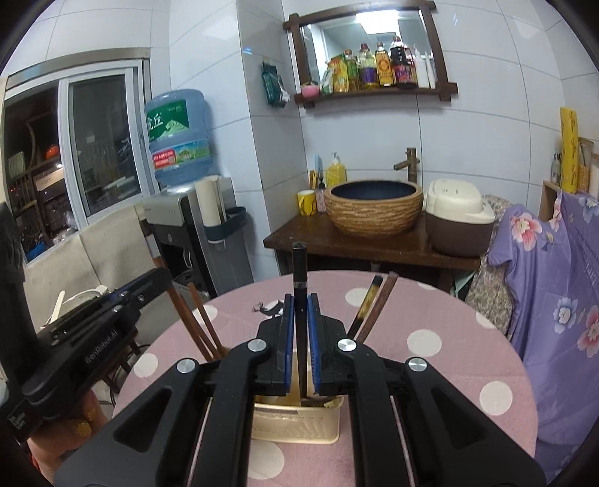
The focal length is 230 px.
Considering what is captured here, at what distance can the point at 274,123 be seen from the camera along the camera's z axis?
0.890 m

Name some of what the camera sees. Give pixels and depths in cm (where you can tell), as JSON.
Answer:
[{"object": "woven-look basin", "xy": [373, 208], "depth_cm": 68.1}, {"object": "silver band", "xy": [300, 284]}]

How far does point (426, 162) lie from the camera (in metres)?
0.891

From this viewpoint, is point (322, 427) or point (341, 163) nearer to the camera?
point (322, 427)

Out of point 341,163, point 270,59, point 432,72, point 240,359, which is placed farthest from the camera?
point 341,163

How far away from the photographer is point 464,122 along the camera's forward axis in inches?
28.21

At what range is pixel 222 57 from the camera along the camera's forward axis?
673 millimetres

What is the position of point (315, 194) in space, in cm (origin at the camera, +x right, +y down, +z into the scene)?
(7.0, -22.4, 106.6)

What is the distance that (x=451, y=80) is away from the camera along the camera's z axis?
650 millimetres

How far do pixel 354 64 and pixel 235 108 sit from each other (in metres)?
0.555

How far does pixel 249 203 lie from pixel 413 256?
0.662 meters

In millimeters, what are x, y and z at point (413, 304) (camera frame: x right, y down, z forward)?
(250, 138, 452)

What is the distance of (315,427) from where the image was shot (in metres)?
0.189

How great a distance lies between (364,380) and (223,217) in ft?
2.633

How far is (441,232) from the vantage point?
0.565m

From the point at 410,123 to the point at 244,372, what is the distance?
1.095 metres

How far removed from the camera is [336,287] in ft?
1.825

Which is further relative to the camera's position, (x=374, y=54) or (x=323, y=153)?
(x=323, y=153)
